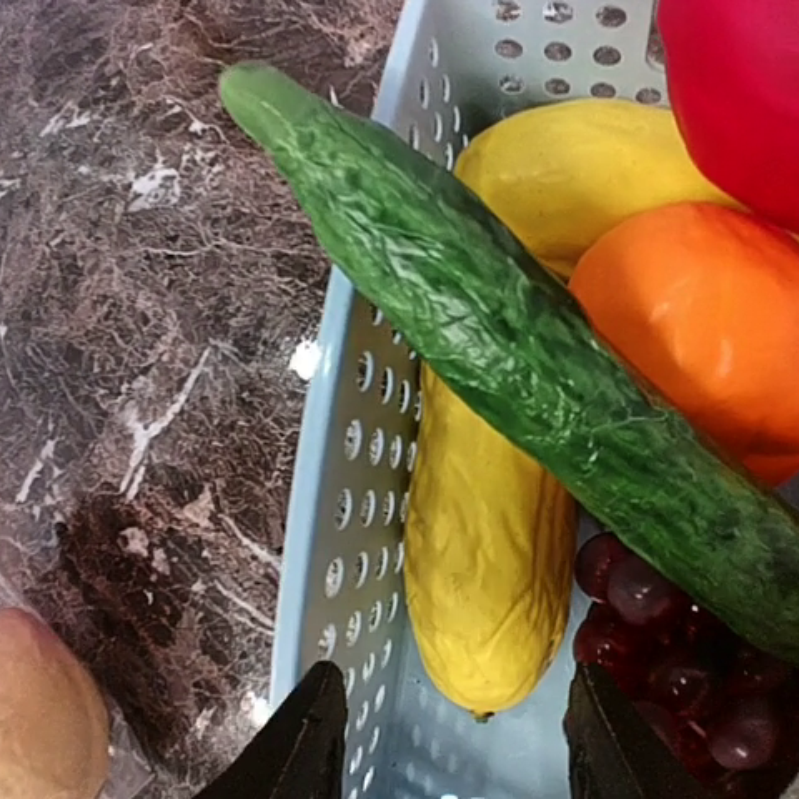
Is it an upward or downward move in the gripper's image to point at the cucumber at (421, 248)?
up
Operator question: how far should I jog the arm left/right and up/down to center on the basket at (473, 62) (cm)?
0.4 right, 11.3 up
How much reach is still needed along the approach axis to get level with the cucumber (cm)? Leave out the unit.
2.2
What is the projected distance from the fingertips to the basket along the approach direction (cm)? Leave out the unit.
11.3
